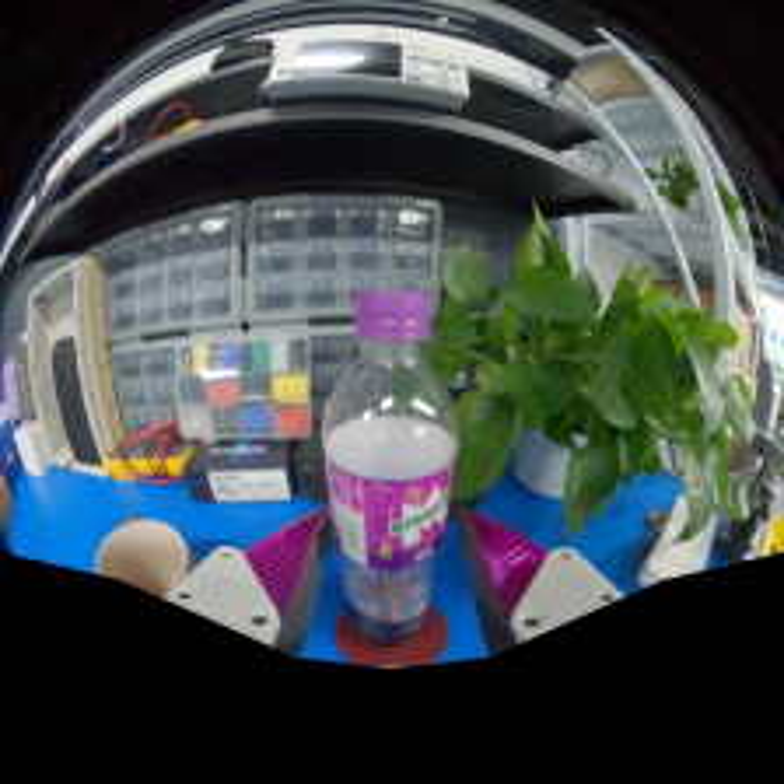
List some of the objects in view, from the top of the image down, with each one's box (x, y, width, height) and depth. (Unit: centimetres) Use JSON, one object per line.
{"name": "plastic bottle", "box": [322, 290, 136, 354], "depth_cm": 10.7}
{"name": "colorful component box", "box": [178, 329, 134, 112], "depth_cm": 36.1}
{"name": "black small box", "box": [186, 441, 108, 63], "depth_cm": 31.6}

